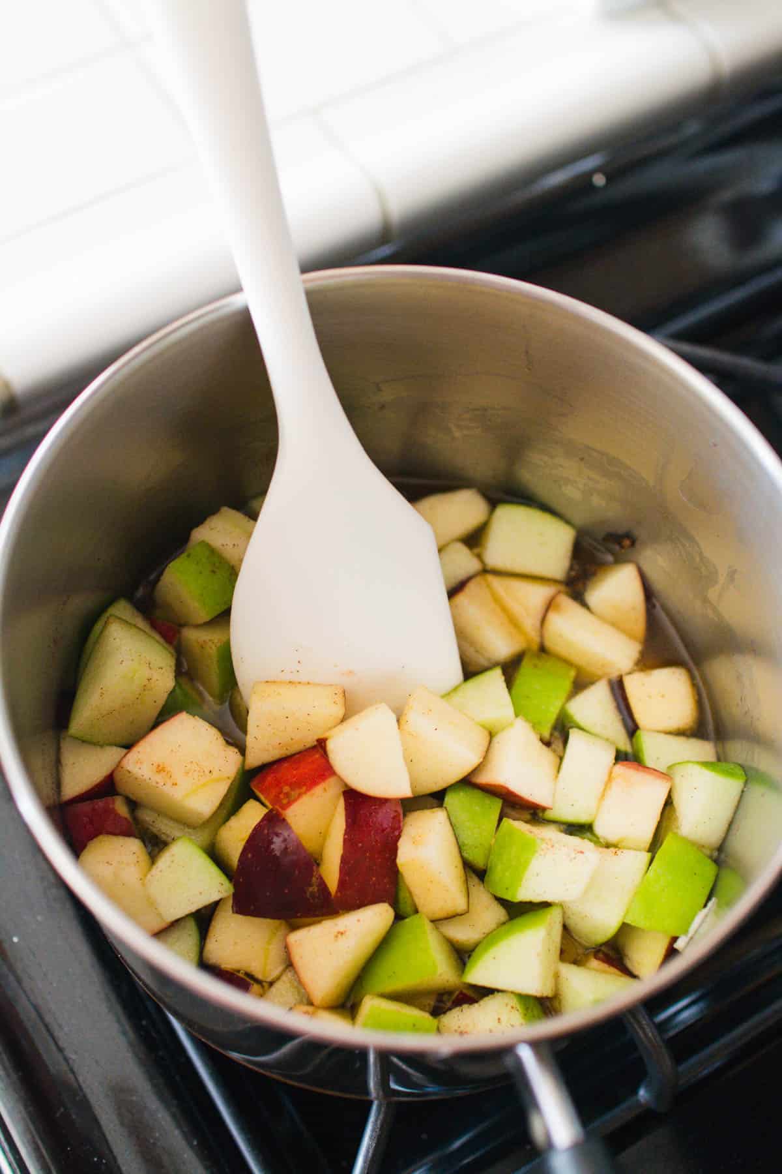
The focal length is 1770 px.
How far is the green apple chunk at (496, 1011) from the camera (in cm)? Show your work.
Edge pixels: (437, 1020), (541, 1008)
True span ~ 2.3 cm
Span in pixels = sqrt((541 - 437)**2 + (1020 - 1008)**2) = 105 px
Depth = focal length * true span / span in pixels = 1770 * 2.3 / 105 = 38.8 cm
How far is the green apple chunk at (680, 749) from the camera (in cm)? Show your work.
Edge pixels: (633, 748), (717, 759)
True span ~ 2.1 cm
Span in pixels = sqrt((717 - 633)**2 + (759 - 748)**2) = 85 px
Depth = focal length * true span / span in pixels = 1770 * 2.1 / 85 = 43.7 cm
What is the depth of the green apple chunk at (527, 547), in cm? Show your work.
Edge pixels: (483, 534), (573, 549)
True span ~ 2.4 cm
Span in pixels = sqrt((573 - 483)**2 + (549 - 534)**2) = 91 px
Depth = focal length * true span / span in pixels = 1770 * 2.4 / 91 = 46.7 cm
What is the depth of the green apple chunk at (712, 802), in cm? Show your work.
Edge pixels: (707, 762), (707, 853)
True span ~ 2.2 cm
Span in pixels = 853 - 762 = 91 px
Depth = focal length * true span / span in pixels = 1770 * 2.2 / 91 = 42.8 cm
